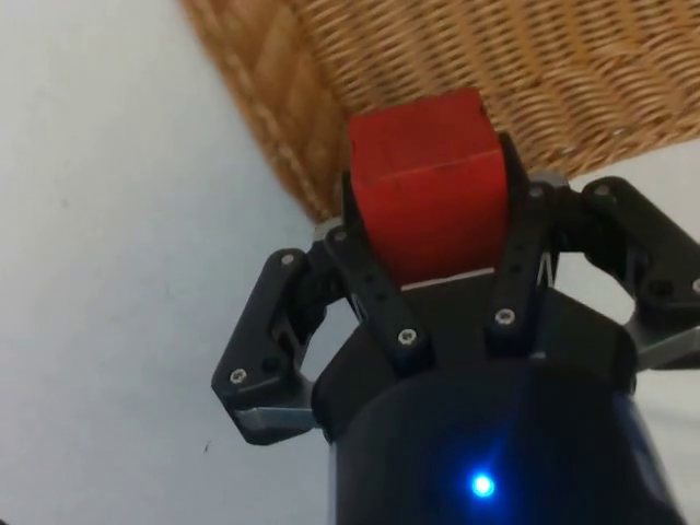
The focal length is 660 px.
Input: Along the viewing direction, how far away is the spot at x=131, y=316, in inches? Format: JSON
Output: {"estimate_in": 18.3}
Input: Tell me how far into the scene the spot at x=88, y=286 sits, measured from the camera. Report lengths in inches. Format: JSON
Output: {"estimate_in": 17.6}
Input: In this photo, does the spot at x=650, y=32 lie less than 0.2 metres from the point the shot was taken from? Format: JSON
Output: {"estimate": false}
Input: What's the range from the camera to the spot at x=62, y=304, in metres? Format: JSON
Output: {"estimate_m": 0.456}
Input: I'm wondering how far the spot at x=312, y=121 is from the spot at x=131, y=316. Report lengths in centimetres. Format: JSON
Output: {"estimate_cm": 21.5}
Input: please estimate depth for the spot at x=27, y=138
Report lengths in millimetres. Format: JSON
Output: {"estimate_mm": 378}
